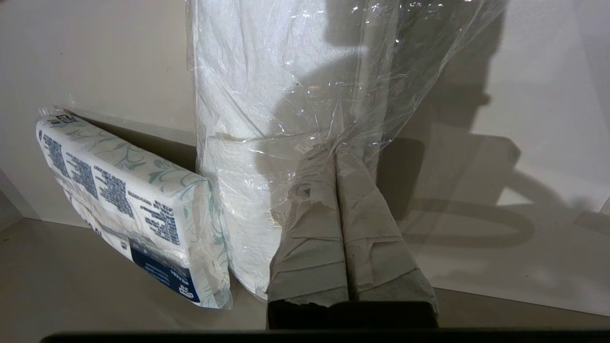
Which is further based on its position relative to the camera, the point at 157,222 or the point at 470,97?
the point at 157,222

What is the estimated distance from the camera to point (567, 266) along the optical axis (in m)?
0.15

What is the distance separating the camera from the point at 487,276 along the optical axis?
171 millimetres

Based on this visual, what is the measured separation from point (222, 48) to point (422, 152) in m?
0.11

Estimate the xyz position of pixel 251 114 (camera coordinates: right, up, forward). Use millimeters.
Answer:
(-28, 30, 158)

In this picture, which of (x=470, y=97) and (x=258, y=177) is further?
(x=258, y=177)

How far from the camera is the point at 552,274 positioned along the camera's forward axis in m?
0.15

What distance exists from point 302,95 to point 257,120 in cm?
2.9

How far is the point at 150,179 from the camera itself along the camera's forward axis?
0.18m

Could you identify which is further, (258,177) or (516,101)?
(258,177)

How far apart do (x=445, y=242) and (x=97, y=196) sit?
23.5 cm

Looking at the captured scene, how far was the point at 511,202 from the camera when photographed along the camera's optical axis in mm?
144

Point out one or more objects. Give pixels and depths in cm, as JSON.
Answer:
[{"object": "slipper", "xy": [257, 119], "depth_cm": 15.7}, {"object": "tissue packet", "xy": [128, 200], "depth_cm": 19.5}]

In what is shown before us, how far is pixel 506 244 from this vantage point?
0.16 metres

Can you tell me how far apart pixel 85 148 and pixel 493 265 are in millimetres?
272

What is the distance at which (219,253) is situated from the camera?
0.20 metres

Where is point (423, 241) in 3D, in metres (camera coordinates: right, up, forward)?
(0.068, -0.040, 0.178)

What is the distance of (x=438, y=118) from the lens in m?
0.14
